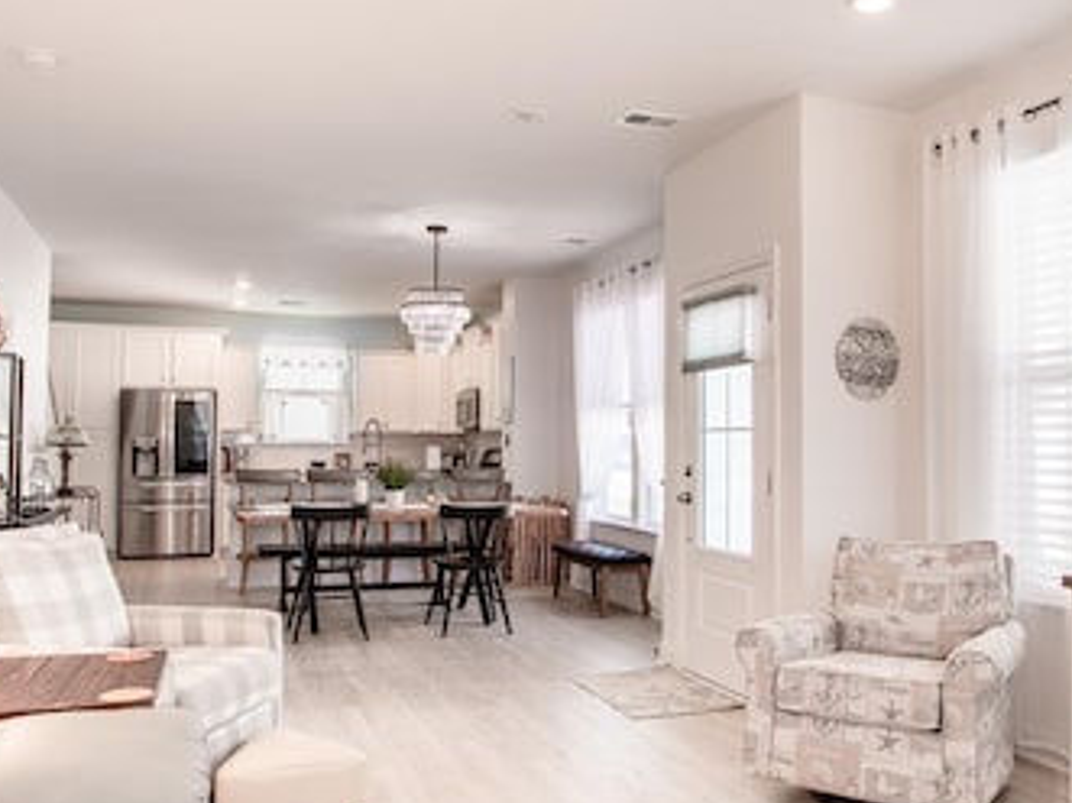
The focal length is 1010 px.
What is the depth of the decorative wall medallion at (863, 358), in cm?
445.7
